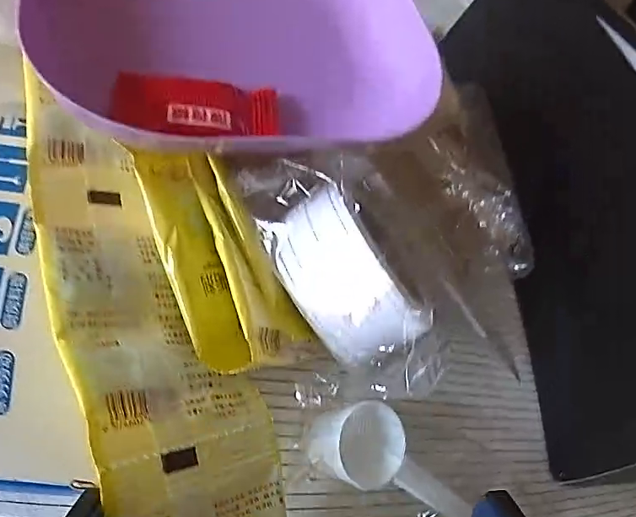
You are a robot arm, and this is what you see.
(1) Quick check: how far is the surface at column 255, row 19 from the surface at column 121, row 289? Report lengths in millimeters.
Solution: Approx. 103 mm.
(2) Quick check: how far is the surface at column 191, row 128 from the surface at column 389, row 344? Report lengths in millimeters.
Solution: Approx. 85 mm.
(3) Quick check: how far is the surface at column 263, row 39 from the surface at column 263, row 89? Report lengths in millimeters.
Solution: Approx. 25 mm.
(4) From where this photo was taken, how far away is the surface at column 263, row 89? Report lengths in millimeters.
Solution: Approx. 154 mm.
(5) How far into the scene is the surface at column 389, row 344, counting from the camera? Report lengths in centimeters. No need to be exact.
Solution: Approx. 16 cm.
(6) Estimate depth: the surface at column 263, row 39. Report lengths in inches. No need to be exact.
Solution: Approx. 7 in.
